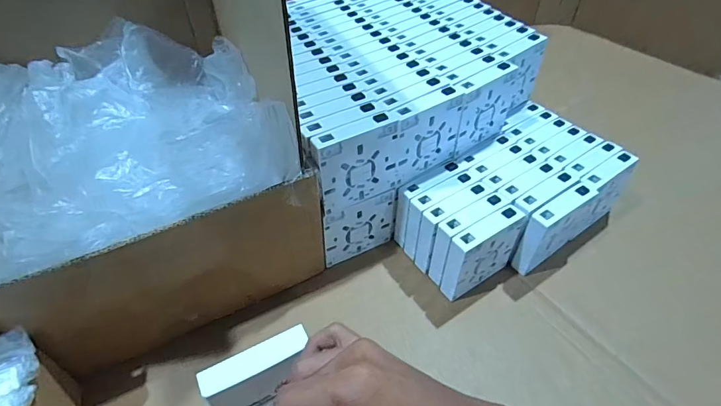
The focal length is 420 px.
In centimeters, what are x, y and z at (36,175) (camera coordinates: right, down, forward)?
(-28.2, -2.4, 35.3)

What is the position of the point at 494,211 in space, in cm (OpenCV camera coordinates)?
(13.6, 0.9, 43.4)

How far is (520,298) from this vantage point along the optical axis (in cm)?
46.1

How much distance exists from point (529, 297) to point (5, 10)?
62.9cm

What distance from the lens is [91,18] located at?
46.9cm

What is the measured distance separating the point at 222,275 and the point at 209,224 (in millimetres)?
69

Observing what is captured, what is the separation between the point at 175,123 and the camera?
0.455 metres

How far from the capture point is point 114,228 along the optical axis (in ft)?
1.061

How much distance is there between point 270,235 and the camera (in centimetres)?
39.7

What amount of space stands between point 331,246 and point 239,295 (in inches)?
4.26

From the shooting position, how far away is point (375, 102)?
41.5 cm

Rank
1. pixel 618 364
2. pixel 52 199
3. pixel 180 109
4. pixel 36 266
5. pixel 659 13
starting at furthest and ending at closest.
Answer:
1. pixel 659 13
2. pixel 180 109
3. pixel 618 364
4. pixel 52 199
5. pixel 36 266

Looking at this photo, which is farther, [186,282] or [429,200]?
[429,200]

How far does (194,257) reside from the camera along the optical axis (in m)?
0.368

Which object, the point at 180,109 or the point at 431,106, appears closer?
the point at 431,106

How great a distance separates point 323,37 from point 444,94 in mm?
184

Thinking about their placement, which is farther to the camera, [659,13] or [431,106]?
[659,13]

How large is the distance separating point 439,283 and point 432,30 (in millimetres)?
315

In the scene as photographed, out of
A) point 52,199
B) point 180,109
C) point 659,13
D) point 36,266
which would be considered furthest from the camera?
point 659,13

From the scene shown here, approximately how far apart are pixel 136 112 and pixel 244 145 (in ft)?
0.431

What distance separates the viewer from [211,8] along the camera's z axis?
20.29 inches

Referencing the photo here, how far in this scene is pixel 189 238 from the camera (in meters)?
0.351

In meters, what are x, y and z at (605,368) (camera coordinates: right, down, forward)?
(0.231, 0.156, 0.411)
